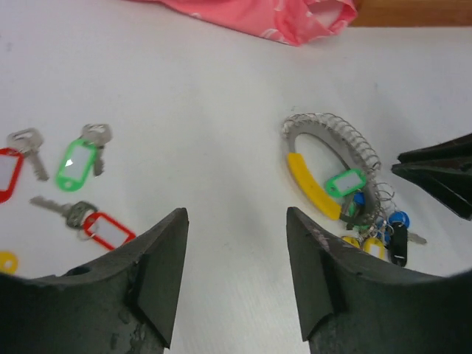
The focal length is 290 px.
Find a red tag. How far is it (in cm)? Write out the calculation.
Position in the image: (104, 228)
Endpoints: (100, 242), (115, 220)
Apparent size = sqrt((115 - 100)**2 + (242 - 220)**2) = 27 px
Physical size ~ 2.1 cm
Depth = focal length * physical size / apparent size = 290 * 2.1 / 27 = 22.6 cm
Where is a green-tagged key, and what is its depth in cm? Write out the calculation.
Position in the image: (344, 184)
Endpoints: (341, 174), (350, 193)
Apparent size = sqrt((350 - 341)**2 + (193 - 174)**2) = 21 px
Physical size ~ 2.2 cm
Depth = focal length * physical size / apparent size = 290 * 2.2 / 21 = 30.4 cm
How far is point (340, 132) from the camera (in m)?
0.34
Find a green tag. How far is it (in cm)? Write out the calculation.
Position in the image: (81, 154)
Endpoints: (64, 190), (87, 140)
Apparent size = sqrt((87 - 64)**2 + (190 - 140)**2) = 55 px
Physical size ~ 4.8 cm
Depth = focal length * physical size / apparent size = 290 * 4.8 / 55 = 25.3 cm
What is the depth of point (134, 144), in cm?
27.1
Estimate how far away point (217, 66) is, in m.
0.33
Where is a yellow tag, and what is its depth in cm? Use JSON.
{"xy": [9, 261], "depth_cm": 21.4}
